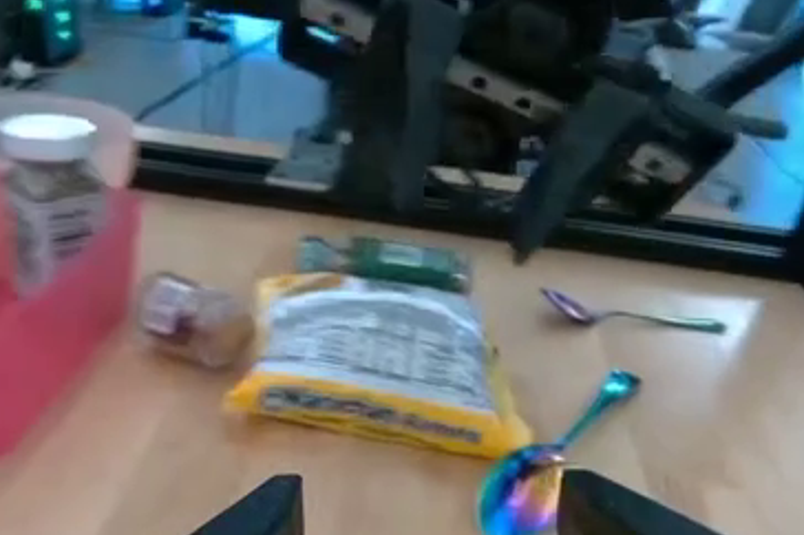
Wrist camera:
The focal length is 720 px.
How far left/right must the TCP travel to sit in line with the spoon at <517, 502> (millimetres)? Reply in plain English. The left/right gap between the gripper fingers and the spoon at <517, 502> measures 58 millimetres to the right.
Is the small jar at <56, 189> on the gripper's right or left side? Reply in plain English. Measured against the claw, the small jar at <56, 189> lies left.
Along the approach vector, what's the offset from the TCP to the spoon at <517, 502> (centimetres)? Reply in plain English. Ignoring sideways offset, the spoon at <517, 502> is ahead of the fingertips along the approach axis by 17.5 centimetres.
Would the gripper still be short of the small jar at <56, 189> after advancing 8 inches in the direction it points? yes
